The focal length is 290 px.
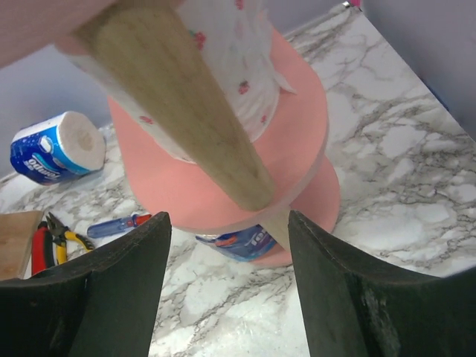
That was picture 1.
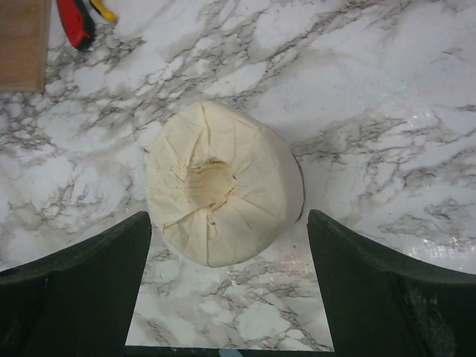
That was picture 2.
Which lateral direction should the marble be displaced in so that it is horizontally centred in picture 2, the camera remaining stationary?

Left

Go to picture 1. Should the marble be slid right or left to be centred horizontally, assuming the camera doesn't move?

Left

